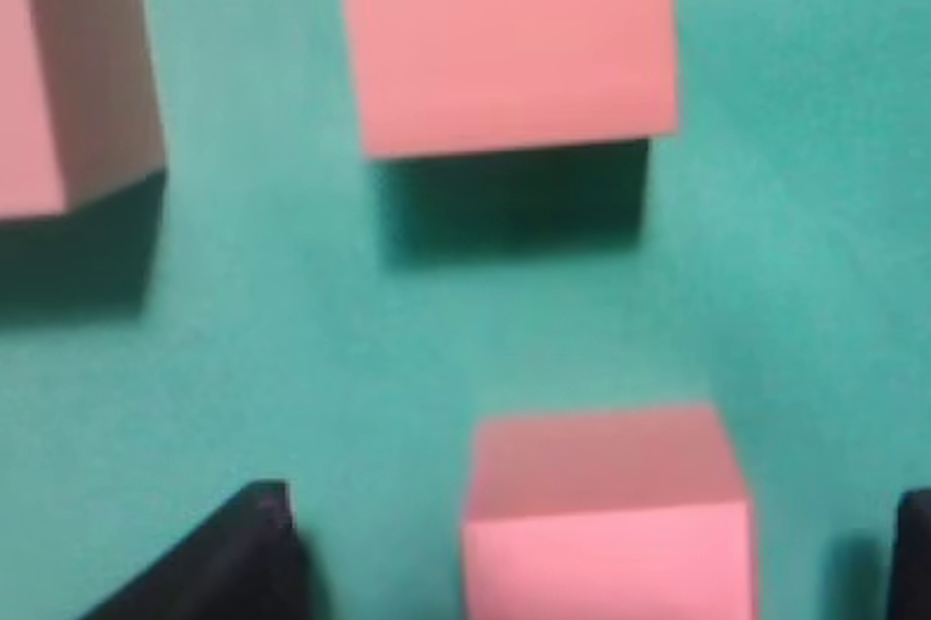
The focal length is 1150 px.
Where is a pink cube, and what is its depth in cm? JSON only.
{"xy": [611, 524], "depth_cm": 11.7}
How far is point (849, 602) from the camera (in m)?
0.109
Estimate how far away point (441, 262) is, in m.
0.142
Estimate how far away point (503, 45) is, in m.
0.110
